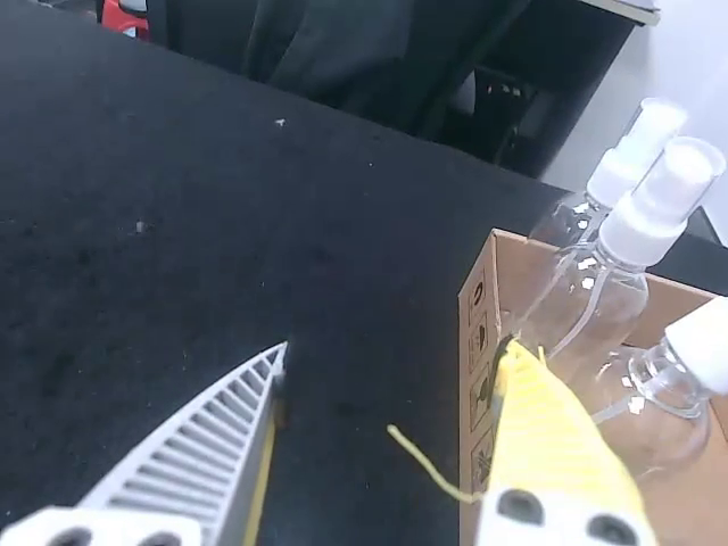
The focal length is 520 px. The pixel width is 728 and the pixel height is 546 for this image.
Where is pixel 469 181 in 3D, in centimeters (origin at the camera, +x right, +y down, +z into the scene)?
(9.4, -6.9, 41.5)

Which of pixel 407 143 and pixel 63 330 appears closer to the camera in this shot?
pixel 63 330

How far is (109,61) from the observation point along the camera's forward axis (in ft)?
1.385

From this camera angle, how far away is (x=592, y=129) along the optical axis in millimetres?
1735

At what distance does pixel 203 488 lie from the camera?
83 mm

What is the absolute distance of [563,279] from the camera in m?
0.219

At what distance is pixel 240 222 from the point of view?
318 mm

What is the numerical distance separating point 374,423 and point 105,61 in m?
0.365

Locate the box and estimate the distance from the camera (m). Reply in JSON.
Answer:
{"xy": [484, 342], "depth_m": 0.242}

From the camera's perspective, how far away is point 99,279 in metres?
0.263

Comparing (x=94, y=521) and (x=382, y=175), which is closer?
(x=94, y=521)

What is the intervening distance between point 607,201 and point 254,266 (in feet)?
0.596

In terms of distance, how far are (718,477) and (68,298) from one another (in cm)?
33.7

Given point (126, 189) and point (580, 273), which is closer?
point (580, 273)

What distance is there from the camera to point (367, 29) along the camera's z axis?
0.494 meters

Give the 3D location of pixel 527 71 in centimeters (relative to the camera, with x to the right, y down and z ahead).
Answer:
(51.2, -57.4, 152.0)

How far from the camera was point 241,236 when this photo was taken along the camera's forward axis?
1.017 feet

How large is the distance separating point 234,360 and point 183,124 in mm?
212
